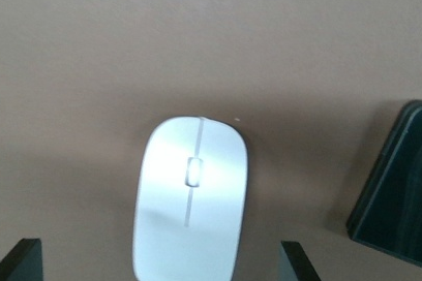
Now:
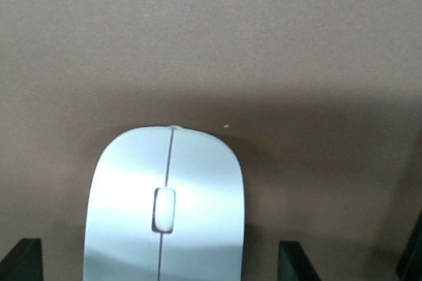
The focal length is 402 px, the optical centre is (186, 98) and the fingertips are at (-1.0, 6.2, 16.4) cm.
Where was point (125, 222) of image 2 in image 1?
[167, 182]
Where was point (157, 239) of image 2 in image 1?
[188, 192]
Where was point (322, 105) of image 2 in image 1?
[302, 109]
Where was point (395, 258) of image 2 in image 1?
[346, 216]
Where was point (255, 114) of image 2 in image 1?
[258, 112]
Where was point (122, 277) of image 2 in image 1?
[162, 220]
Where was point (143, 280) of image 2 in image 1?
[176, 222]
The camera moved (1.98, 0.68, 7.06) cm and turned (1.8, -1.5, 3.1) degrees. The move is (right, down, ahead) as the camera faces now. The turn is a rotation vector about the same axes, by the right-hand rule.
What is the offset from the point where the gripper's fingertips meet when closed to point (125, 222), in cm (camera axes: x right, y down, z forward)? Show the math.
Same point in image 1: (167, 182)
Lens distortion: small
With the camera's turn undone = (167, 182) rotated by (-1.8, 1.5, -3.1) degrees = (182, 196)
Disparity in x = 182 - 125 = 57 px
Pixels from centre = 182 - 186 = -4 px
Depth = (focal length * move right - pixels from centre * move ahead) / disparity = (402 * 1.98 - (-4) * 7.06) / 57 = (795.96 - (-28.24)) / 57 = 824.2 / 57 = 14.5 cm
Right of the camera = (x - centre x) * depth / focal length = (125 - 186) * 14.5 / 402 = -2.2 cm
Down from the camera = (y - centre y) * depth / focal length = (222 - 98) * 14.5 / 402 = 4.5 cm
Offset = (right, down, depth) - fingertips = (-2.2, 4.5, 14.5) - (-1.0, 6.2, 16.4) = (-1.2, -1.7, -1.9) cm
Would closing now pinch that exact spot? no
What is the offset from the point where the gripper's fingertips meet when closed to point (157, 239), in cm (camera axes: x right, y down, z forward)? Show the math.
Same point in image 1: (188, 192)
Lens distortion: small
With the camera's turn undone = (188, 192) rotated by (-1.8, 1.5, -3.1) degrees = (204, 205)
Disparity in x = 204 - 157 = 47 px
Pixels from centre = 204 - 186 = 18 px
Depth = (focal length * move right - pixels from centre * move ahead) / disparity = (402 * 1.98 - 18 * 7.06) / 47 = (795.96 - 127.08) / 47 = 668.88 / 47 = 14.2 cm
Right of the camera = (x - centre x) * depth / focal length = (157 - 186) * 14.2 / 402 = -1.0 cm
Down from the camera = (y - centre y) * depth / focal length = (239 - 98) * 14.2 / 402 = 5.0 cm
Offset = (right, down, depth) - fingertips = (-1.0, 5.0, 14.2) - (-1.0, 6.2, 16.4) = (0.0, -1.2, -2.2) cm
Would closing now pinch that exact spot? maybe
